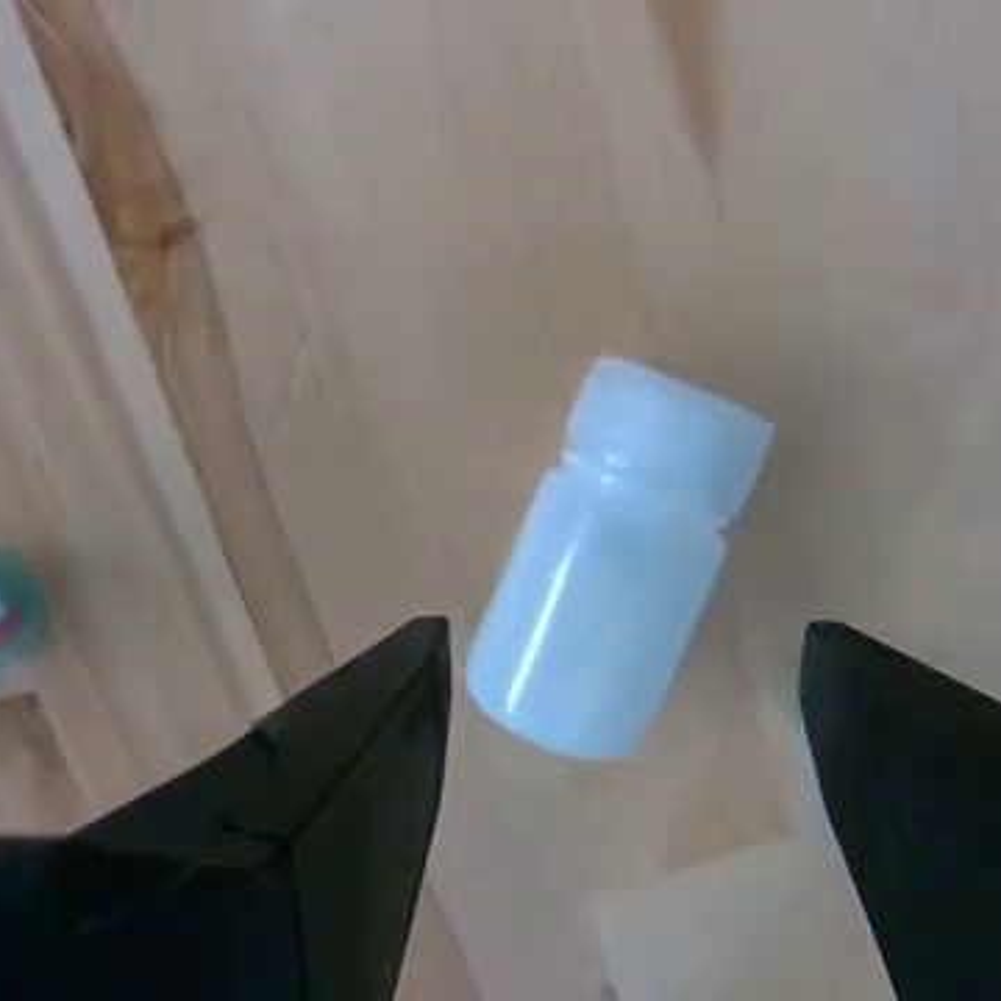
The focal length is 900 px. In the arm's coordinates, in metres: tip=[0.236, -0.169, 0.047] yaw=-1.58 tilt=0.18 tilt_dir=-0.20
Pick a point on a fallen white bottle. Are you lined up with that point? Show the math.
Fallen white bottle: pixel (607, 596)
Where the gripper would land: (617, 588)
Gap right in the image ≈ -0.002 m
Gap up in the image ≈ -0.001 m
Image right, in the arm's axes = (cos(yaw), sin(yaw)) = (cos(-1.58), sin(-1.58)) = (-0.009, -1.000)
Image up, in the arm's axes = (-sin(yaw), cos(yaw)) = (1.000, -0.009)
Move = gap right · image right + gap up · image up = -0.002 · (-0.009, -1.000) + (-0.001) · (1.000, -0.009) = (-0.001, 0.002) m
Goal = tip + move = (0.236, -0.169) + (-0.001, 0.002) = (0.235, -0.167) m
Length of the move = √((-0.001)² + 0.002²) = 0.002 m
Lined up (within 0.02 m)? 0.002 < 0.02, so yes
